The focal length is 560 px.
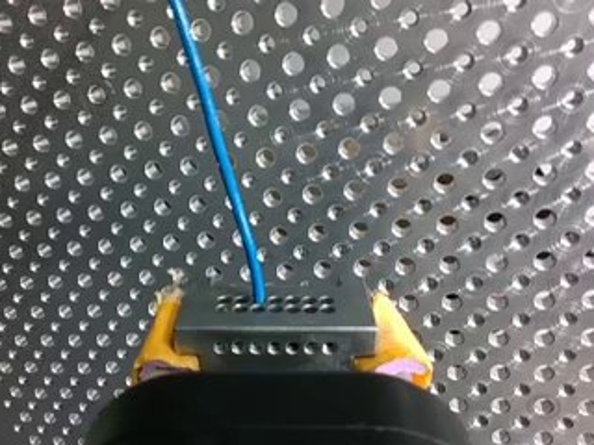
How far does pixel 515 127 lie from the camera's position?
0.786 feet

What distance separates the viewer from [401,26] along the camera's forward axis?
234mm

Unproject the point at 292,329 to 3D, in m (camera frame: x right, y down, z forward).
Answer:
(-0.001, 0.021, 0.112)

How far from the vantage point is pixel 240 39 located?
0.249 metres

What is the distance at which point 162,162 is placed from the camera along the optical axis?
27.8cm

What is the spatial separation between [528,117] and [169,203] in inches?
6.72

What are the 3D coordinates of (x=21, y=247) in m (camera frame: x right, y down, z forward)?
(-0.160, 0.015, 0.317)

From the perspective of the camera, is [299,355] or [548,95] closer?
[299,355]

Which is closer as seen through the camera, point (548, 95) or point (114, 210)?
point (548, 95)

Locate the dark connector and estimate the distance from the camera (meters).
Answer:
(275, 327), 0.112 meters

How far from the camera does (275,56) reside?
9.80 inches

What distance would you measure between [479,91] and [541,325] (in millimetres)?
114

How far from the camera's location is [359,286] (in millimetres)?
127

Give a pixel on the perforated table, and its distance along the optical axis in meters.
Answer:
(472, 139), 0.245 meters

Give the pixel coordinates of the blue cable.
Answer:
(227, 162)

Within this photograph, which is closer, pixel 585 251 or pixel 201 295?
pixel 201 295

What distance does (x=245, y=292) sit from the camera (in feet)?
0.408

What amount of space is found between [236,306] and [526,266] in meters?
0.183

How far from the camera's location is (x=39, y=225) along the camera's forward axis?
12.14 inches
